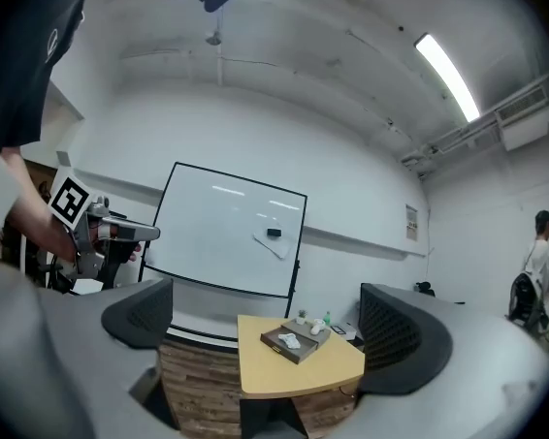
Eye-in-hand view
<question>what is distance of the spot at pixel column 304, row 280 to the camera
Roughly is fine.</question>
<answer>Looks like 61 inches.</answer>
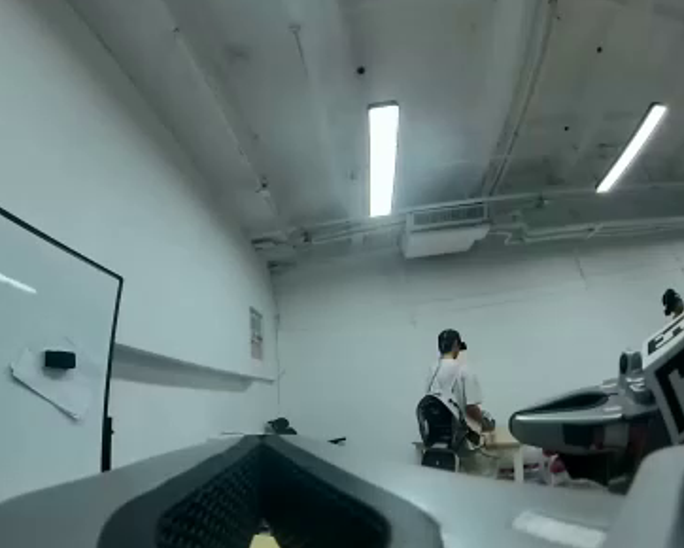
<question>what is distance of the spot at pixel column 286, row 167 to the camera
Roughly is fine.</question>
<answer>Looks like 111 inches.</answer>
